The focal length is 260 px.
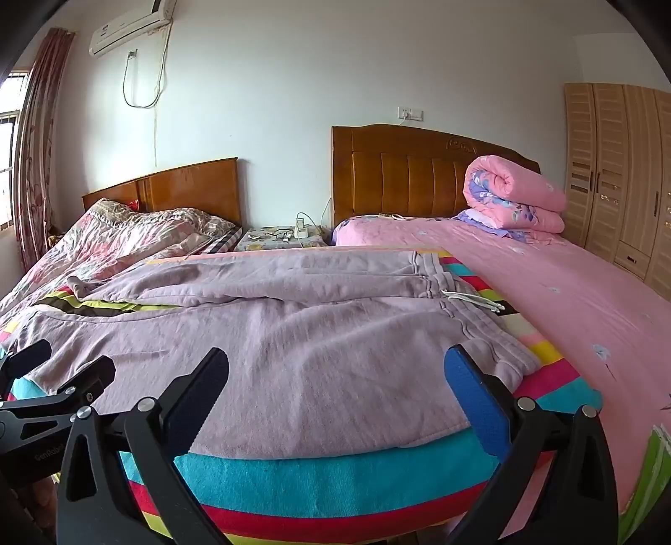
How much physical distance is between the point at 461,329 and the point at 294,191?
1518mm

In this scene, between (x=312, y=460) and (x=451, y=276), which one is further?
(x=451, y=276)

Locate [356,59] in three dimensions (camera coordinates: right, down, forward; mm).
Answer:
(128, -1464, 1273)

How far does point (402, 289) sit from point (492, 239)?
1020mm

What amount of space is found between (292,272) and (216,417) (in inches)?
12.49

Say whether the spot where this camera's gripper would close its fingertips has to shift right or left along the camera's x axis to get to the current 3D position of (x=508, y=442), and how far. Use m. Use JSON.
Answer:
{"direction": "right", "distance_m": 0.048}

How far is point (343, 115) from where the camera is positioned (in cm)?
143.8

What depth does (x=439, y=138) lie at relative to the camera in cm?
147.3

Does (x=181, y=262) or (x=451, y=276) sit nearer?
(x=451, y=276)

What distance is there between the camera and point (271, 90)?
4.313 ft

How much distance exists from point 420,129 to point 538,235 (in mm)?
1027

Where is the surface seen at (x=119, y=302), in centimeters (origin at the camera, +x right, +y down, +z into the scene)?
(-43.7, 5.0, 37.8)

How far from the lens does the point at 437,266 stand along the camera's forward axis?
49.3cm

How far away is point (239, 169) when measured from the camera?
1509 millimetres

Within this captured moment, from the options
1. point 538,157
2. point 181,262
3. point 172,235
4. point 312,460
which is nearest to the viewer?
point 312,460

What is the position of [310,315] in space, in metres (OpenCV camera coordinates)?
(-0.037, 0.051, 0.351)

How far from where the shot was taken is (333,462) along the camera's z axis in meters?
0.173

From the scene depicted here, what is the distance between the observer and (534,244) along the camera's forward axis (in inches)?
43.76

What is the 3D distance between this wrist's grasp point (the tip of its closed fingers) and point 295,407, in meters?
0.135

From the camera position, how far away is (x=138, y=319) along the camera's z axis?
0.336 metres

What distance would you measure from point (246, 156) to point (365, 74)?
3.195 ft

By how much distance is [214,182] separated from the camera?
147.7cm

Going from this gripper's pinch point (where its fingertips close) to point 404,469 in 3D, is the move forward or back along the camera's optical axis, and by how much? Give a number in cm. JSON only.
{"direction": "forward", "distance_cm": 3.4}

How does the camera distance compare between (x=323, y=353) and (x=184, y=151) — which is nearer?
(x=323, y=353)

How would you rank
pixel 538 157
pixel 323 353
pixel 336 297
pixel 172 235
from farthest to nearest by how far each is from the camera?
pixel 538 157 → pixel 172 235 → pixel 336 297 → pixel 323 353

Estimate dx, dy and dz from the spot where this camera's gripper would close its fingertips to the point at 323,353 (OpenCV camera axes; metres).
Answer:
(-0.017, 0.051, 0.160)

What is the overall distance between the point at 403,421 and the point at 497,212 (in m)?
1.388
